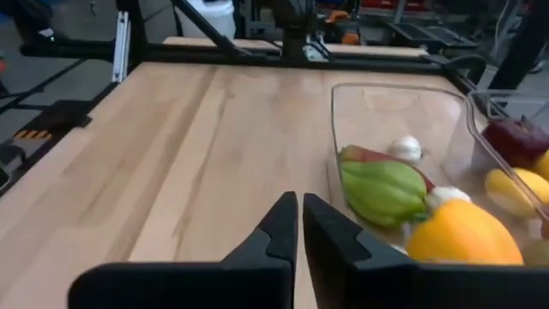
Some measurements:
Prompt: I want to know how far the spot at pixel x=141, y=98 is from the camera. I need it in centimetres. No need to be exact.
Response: 52 centimetres

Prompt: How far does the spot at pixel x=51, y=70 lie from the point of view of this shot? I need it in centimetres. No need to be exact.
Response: 247 centimetres

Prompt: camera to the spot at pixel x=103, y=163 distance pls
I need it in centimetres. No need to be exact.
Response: 38 centimetres

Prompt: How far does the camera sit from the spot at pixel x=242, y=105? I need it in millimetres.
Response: 517 millimetres

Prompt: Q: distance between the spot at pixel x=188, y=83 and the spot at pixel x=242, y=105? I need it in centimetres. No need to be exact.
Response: 14 centimetres

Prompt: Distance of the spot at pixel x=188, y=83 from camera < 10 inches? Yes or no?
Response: no

